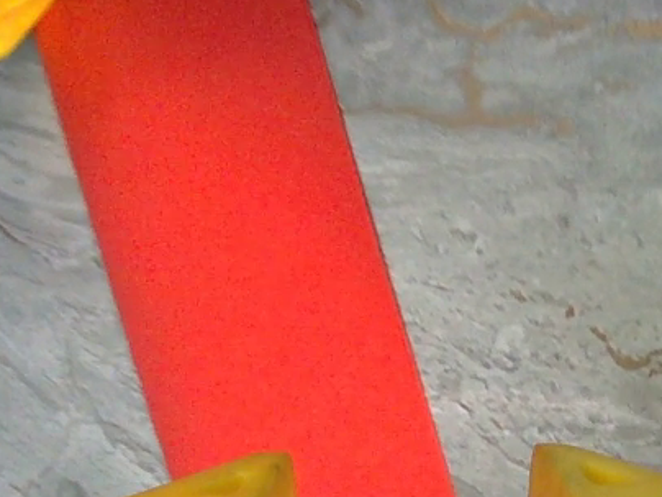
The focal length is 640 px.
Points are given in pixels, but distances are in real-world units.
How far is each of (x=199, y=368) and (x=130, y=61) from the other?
80mm

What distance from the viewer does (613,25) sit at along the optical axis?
0.090 metres

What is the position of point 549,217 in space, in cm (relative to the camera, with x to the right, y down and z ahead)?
(3.6, -0.5, 10.3)

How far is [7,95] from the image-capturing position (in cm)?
21.6

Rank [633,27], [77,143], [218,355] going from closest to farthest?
[633,27] → [218,355] → [77,143]

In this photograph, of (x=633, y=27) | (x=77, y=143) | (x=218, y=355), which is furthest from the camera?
(x=77, y=143)

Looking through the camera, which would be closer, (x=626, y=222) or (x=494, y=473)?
(x=626, y=222)

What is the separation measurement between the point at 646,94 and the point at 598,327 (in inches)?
1.50

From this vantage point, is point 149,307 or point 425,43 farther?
point 149,307

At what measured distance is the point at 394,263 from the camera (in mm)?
127

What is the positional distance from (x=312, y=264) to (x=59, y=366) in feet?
0.440

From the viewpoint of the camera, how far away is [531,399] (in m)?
0.113

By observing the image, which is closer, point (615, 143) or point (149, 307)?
point (615, 143)

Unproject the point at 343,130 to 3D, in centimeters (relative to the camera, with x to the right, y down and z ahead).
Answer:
(0.3, -2.4, 12.8)

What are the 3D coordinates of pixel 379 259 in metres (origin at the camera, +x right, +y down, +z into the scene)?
(0.010, 0.002, 0.129)

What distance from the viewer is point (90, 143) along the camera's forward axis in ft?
0.608

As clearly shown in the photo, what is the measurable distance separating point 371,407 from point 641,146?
78mm

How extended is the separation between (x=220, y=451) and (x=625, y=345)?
116mm

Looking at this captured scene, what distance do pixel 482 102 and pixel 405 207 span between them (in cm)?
2.6

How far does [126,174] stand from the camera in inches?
6.98

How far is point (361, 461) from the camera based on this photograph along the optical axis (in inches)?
5.61

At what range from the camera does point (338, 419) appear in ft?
0.474

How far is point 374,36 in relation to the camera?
11.9 centimetres
